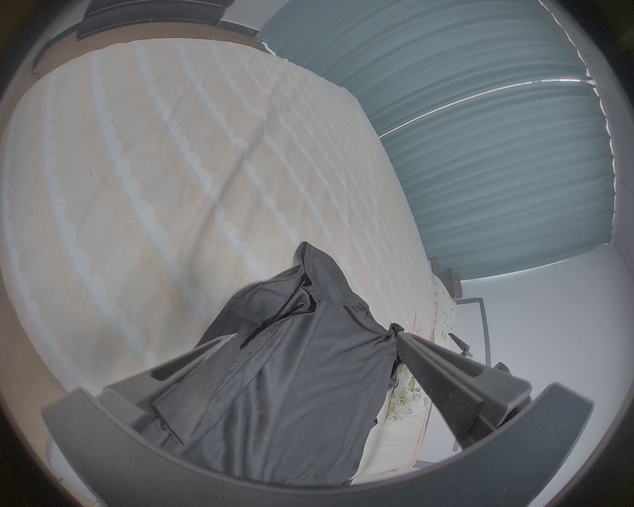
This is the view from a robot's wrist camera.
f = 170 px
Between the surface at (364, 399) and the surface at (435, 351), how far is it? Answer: ~38.1 cm.
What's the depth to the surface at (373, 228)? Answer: ~49.5 cm.
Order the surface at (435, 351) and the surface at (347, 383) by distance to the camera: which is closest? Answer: The surface at (435, 351).
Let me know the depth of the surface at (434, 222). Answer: ~140.3 cm.
